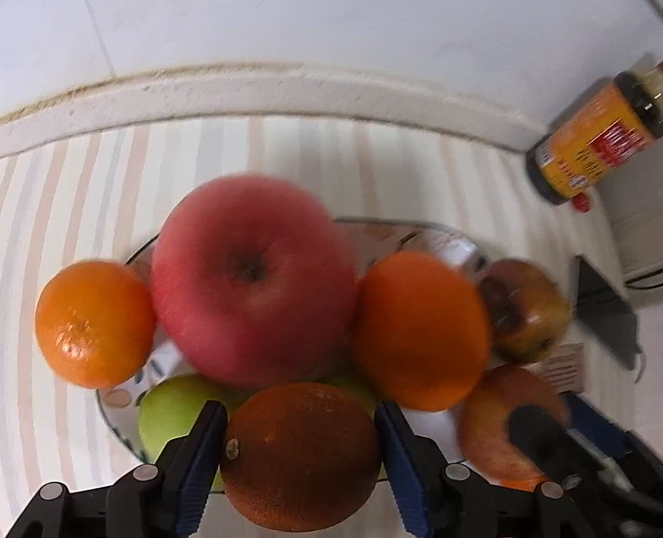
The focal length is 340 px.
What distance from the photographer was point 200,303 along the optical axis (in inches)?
4.57

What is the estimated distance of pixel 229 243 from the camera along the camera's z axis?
12.0 centimetres

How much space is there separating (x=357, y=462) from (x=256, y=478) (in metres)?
0.029

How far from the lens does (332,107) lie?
0.855 feet

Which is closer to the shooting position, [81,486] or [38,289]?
[81,486]

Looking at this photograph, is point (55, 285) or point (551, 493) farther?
point (55, 285)

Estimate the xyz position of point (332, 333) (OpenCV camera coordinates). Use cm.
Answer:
(0.1, 2.6, 13.6)

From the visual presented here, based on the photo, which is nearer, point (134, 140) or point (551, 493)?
point (551, 493)

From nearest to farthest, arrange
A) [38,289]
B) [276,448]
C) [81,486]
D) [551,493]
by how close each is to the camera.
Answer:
[551,493] < [276,448] < [81,486] < [38,289]

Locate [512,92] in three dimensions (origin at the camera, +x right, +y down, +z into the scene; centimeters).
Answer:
(16.9, -16.8, 24.8)

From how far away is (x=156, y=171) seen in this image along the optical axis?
8.71 inches

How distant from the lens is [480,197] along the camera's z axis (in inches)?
10.93

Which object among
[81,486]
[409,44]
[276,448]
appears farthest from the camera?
[409,44]

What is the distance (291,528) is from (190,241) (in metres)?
0.106

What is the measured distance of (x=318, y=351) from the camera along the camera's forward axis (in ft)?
0.440

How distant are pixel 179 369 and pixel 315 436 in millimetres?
126

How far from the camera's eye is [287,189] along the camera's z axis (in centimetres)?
13.7

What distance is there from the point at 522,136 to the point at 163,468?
0.384m

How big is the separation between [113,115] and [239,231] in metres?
0.206

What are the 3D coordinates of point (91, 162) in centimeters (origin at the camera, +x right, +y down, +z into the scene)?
(-18.9, -9.5, 21.3)

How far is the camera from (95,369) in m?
0.115

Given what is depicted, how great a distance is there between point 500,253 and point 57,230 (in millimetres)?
355

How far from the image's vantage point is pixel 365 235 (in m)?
0.210
